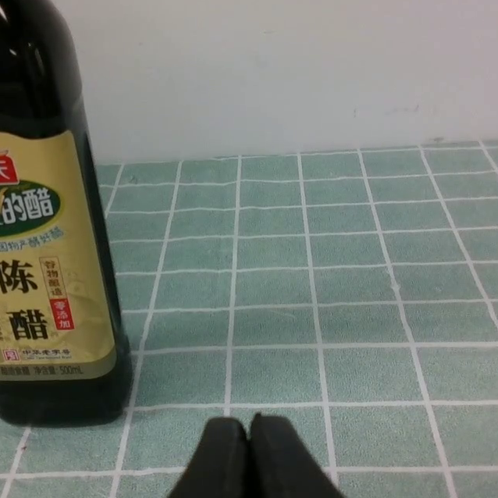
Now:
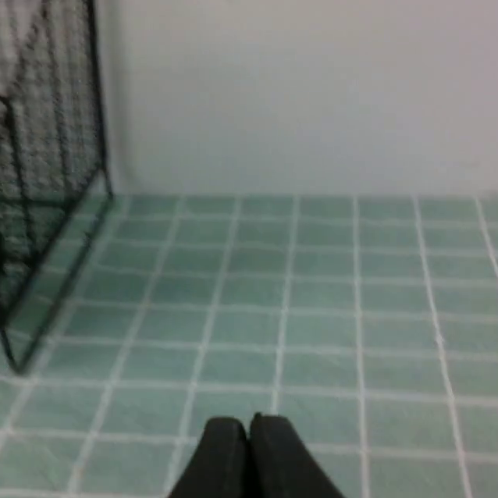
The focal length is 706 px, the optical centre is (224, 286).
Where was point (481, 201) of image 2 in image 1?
[425, 152]
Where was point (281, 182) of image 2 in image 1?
[226, 143]
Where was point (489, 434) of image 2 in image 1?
[453, 377]
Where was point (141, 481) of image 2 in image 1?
[91, 455]
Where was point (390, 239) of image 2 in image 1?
[341, 193]
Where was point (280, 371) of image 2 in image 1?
[232, 330]
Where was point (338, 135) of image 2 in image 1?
[281, 90]
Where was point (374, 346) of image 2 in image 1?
[329, 299]
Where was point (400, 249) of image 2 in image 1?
[351, 202]
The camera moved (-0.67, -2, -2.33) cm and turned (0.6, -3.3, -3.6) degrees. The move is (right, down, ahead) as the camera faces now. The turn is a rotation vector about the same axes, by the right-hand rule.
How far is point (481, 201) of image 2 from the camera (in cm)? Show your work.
Match in image 1: (425, 152)
Lens distortion: small
With the camera's turn undone = (425, 152) rotated by (-0.6, 3.3, 3.6) degrees = (477, 172)
Disparity in y = 172 - 201 = -29 px
Pixels from centre = 172 - 286 = -114 px
Depth = (focal length * move down - pixels from centre * move ahead) / disparity = (706 * (-2) - (-114) * (-2.33)) / (-29) = (-1412 - 265.62) / (-29) = -1677.62 / (-29) = 57.8 cm
